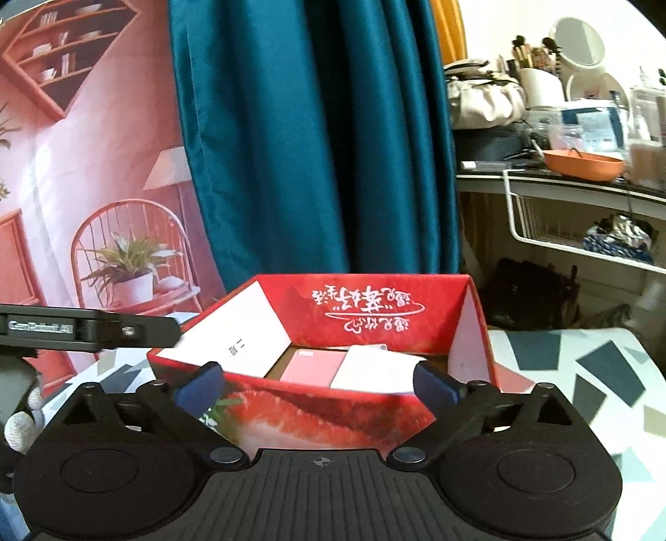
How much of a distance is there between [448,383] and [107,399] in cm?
10.9

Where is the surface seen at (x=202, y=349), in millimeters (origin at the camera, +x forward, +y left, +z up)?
(327, 130, -66)

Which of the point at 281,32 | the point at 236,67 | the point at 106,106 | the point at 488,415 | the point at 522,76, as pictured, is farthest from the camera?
the point at 106,106

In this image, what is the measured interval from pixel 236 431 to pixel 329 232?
32.4 cm

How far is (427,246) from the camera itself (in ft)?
1.607

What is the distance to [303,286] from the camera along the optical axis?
1.411 feet

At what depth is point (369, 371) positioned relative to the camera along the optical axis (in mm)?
364

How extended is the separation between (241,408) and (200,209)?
0.389m

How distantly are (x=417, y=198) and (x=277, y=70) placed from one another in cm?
28.9

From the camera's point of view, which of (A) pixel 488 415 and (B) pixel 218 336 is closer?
(A) pixel 488 415

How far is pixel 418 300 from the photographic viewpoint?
14.85 inches

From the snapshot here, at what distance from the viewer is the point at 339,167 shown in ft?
1.502

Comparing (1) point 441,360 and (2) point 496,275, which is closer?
(1) point 441,360

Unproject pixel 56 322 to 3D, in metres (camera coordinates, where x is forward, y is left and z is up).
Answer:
(0.106, 0.122, -0.015)

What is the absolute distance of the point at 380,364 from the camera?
1.235 feet

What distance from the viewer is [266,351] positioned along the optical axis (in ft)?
1.364

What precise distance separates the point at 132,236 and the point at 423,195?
2.758 ft

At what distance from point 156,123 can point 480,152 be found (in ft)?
3.003

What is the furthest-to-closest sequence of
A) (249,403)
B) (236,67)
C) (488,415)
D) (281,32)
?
(236,67) → (281,32) → (249,403) → (488,415)

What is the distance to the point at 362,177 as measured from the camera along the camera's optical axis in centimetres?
44.7

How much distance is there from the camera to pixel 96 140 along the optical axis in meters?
0.690

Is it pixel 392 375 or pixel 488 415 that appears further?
pixel 392 375

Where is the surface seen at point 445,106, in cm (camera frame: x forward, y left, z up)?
(41.8, -20.9, 30.4)
